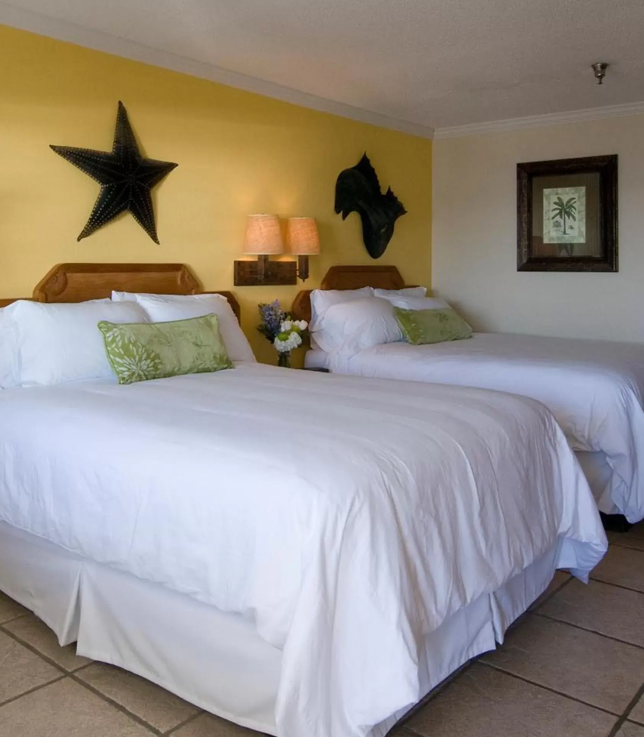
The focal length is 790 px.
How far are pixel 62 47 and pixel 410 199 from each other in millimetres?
3063

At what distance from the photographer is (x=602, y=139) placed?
5.55 meters

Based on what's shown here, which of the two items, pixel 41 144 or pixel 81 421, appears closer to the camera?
pixel 81 421

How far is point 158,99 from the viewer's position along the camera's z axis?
4.04 m

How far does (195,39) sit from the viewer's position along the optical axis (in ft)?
12.6

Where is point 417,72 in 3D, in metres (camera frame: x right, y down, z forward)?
(0.52, -1.63, 4.54)

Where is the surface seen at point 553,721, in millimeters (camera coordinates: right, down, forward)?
(656, 1004, 2217)

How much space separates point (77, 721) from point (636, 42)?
389 centimetres

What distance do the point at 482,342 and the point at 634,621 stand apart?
7.89 feet

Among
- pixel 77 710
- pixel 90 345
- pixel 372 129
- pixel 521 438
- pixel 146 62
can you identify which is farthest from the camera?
pixel 372 129

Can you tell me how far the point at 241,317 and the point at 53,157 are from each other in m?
1.45

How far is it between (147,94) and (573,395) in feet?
8.36

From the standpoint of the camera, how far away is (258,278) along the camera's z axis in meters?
4.65

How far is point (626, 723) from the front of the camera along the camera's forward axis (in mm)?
2209

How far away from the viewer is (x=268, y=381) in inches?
126

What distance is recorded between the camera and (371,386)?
3119 millimetres

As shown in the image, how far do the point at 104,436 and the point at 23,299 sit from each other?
1370mm

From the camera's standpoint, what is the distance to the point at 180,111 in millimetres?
4157

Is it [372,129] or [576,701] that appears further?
[372,129]

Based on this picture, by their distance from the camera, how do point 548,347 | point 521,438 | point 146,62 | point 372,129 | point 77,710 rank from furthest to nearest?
point 372,129, point 548,347, point 146,62, point 521,438, point 77,710

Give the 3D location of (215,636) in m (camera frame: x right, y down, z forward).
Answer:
(-0.29, 0.72, 2.05)

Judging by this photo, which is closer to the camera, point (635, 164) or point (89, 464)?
point (89, 464)

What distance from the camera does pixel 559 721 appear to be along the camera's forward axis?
2216 mm
